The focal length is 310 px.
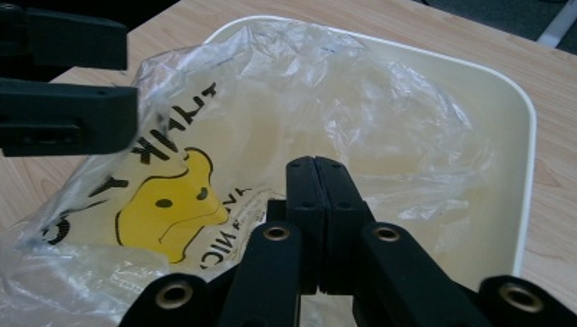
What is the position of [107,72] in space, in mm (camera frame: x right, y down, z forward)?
(-223, -112, 381)

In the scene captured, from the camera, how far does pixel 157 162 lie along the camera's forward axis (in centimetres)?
13.7

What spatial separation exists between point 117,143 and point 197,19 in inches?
15.68

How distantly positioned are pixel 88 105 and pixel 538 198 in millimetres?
316

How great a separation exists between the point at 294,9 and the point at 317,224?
41.1 cm

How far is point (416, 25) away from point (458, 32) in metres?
0.049

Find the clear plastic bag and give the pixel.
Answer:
(284,97)

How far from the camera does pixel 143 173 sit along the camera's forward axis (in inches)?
5.32

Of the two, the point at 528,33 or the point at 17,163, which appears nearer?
the point at 17,163

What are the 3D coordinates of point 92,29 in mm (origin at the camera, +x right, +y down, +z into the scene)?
(-93, -64, 146)

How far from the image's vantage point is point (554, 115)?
0.976ft

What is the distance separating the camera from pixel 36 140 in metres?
0.095

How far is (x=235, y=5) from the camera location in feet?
1.440

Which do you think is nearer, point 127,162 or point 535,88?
point 127,162

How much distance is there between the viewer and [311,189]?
3.46 inches

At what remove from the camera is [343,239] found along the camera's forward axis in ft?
0.253

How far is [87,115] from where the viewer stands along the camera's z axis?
9.7cm

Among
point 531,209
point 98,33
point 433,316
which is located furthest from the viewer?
point 531,209
